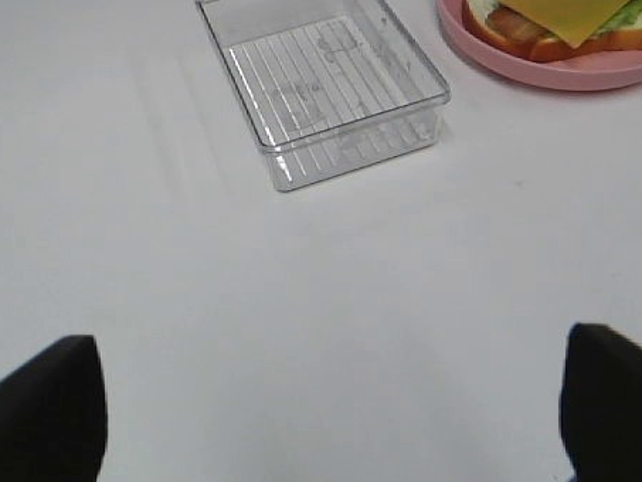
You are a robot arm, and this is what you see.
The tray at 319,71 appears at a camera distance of 22 in.
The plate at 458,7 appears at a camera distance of 22 in.
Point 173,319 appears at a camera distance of 17 in.
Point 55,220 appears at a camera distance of 19 in.
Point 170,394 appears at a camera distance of 15 in.
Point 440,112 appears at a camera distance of 18 in.
